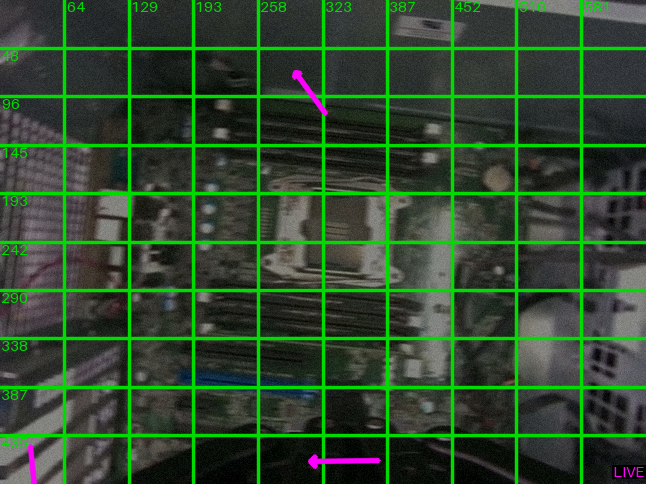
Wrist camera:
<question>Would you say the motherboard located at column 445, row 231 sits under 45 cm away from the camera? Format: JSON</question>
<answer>{"estimate": true}</answer>
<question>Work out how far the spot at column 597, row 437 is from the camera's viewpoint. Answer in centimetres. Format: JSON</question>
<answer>{"estimate_cm": 28.1}</answer>
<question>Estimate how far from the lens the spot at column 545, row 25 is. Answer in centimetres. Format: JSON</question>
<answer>{"estimate_cm": 17.1}</answer>
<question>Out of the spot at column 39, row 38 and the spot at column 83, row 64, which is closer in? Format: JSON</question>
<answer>{"estimate": "spot at column 39, row 38"}</answer>
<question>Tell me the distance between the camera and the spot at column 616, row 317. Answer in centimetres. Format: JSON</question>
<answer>{"estimate_cm": 21.5}</answer>
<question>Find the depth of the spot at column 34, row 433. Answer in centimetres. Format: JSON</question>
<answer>{"estimate_cm": 20.0}</answer>
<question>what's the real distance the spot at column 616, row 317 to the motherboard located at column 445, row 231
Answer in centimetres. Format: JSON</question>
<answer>{"estimate_cm": 11.7}</answer>
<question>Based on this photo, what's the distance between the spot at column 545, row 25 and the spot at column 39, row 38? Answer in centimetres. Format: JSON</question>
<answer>{"estimate_cm": 21.5}</answer>
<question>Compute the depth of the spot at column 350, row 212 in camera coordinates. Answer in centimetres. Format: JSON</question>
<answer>{"estimate_cm": 29.2}</answer>
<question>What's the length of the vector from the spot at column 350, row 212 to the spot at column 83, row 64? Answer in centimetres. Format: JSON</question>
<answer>{"estimate_cm": 18.2}</answer>
